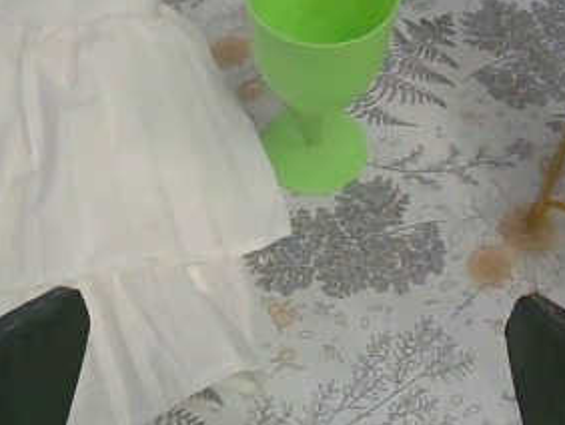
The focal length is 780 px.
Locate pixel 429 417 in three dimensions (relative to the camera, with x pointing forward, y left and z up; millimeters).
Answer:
(468, -89, -124)

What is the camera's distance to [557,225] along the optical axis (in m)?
0.53

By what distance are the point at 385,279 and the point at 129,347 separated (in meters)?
0.17

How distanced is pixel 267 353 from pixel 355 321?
6.0cm

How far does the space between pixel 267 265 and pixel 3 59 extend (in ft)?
0.73

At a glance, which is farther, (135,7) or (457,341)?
(135,7)

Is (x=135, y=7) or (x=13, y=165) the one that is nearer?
(x=13, y=165)

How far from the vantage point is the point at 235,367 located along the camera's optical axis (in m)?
0.42

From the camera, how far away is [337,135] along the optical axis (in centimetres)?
55.7

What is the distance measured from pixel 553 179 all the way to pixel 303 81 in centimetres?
22.1

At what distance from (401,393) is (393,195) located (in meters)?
0.14

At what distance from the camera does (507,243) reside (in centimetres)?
52.1

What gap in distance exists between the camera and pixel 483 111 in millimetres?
569

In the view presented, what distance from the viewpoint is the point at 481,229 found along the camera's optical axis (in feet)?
1.73

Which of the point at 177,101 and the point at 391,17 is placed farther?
the point at 177,101

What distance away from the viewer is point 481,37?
23.63 inches

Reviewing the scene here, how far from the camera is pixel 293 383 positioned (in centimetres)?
47.8

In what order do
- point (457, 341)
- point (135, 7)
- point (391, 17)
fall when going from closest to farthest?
point (391, 17) → point (457, 341) → point (135, 7)

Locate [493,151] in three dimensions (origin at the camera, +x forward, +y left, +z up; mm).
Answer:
(553, -151, 44)

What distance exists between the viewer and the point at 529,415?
5.35 inches

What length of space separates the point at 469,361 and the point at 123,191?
24.0 cm

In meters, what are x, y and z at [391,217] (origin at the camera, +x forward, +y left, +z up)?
(0.530, -0.075, -0.003)

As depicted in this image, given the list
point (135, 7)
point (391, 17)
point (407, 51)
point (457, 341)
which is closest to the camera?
point (391, 17)
